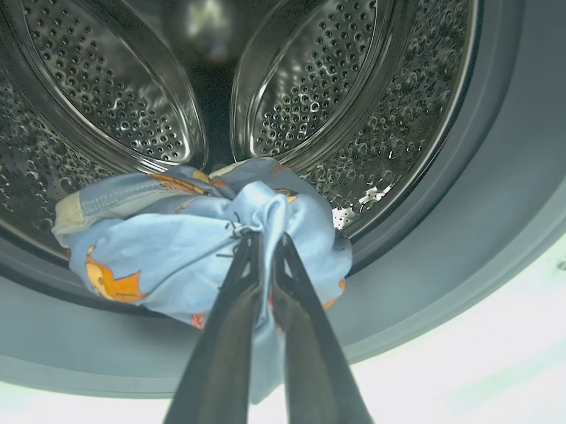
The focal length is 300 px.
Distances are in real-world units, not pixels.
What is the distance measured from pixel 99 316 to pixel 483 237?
25.4cm

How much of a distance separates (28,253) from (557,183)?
30.7 centimetres

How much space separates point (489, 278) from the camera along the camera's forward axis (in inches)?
5.97

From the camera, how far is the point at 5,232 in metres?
0.20

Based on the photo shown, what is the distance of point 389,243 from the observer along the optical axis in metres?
0.19

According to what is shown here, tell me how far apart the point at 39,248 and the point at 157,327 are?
0.357 feet

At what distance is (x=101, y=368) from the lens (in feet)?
0.67

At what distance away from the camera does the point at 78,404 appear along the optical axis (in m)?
0.22

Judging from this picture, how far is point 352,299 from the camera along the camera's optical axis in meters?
0.20

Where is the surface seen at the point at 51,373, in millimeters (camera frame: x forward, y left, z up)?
(183, 148, -104)

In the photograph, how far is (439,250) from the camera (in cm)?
16.0

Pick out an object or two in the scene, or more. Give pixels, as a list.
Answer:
- clothes (162, 249)

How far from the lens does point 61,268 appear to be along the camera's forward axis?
8.86 inches

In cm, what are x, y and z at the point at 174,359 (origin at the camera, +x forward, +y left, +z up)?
(22.8, 8.4, -11.4)
